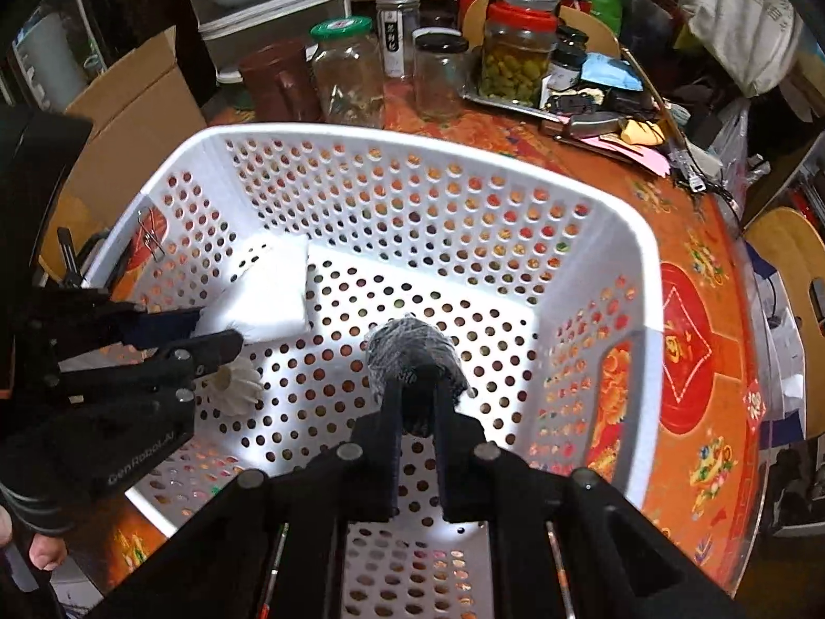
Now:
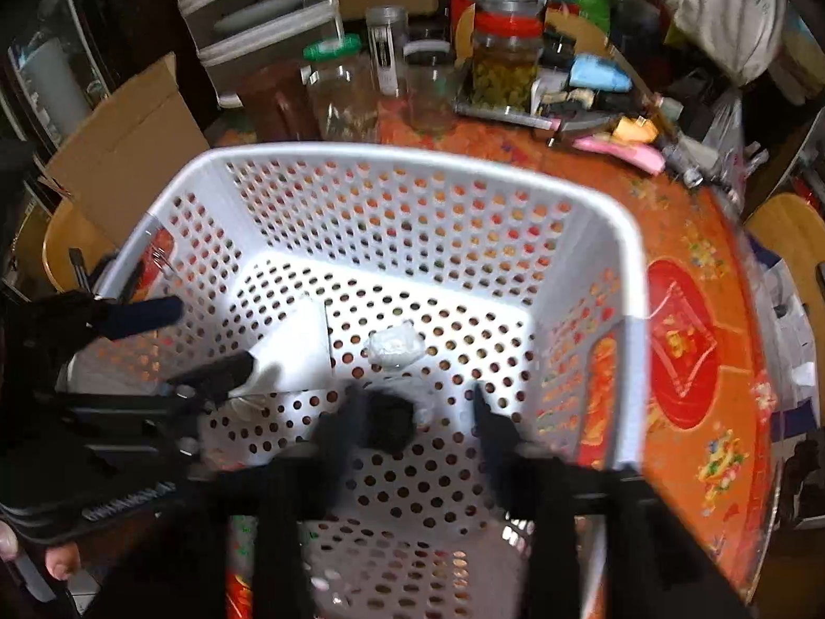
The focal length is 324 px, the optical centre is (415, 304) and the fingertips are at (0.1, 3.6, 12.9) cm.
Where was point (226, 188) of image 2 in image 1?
[224, 168]
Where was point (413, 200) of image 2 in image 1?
[424, 190]
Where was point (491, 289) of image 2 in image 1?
[496, 285]
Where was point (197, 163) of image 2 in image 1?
[194, 140]
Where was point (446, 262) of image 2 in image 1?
[452, 256]
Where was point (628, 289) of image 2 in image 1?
[645, 299]
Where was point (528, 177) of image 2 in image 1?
[544, 175]
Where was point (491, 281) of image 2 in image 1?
[497, 278]
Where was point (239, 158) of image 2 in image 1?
[239, 137]
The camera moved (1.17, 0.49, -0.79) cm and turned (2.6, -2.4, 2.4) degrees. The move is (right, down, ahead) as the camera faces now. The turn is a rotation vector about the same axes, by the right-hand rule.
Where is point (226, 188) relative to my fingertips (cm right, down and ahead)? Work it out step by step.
In image 1: (224, 168)
Lens distortion: too large to triangulate
Depth by eye ~ 21.8 cm
Right of the camera ~ -15.3 cm
Down from the camera ~ -9.4 cm
From the fingertips = (right, down, depth) - fingertips = (-15.3, -9.4, 21.8) - (0.1, 3.6, 12.9) = (-15.4, -13.0, 8.9) cm
If I closed now, would that point be between the fingertips? no
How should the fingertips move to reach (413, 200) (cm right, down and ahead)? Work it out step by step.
In image 1: (424, 190)
Lens distortion: small
With the camera's turn undone = (424, 190) rotated by (-2.6, 2.4, -2.4) degrees = (433, 206)
Disparity in x = 433 - 413 = 20 px
Pixels from centre = 433 - 415 = 18 px
Depth = (focal length * move right - pixels from centre * move ahead) / disparity = (324 * 1.17 - 18 * (-0.79)) / 20 = (379.08 - (-14.22)) / 20 = 393.3 / 20 = 19.7 cm
Right of the camera ~ -0.1 cm
Down from the camera ~ -6.5 cm
From the fingertips = (right, down, depth) - fingertips = (-0.1, -6.5, 19.7) - (0.1, 3.6, 12.9) = (-0.2, -10.1, 6.8) cm
If I closed now, would that point be between the fingertips? no
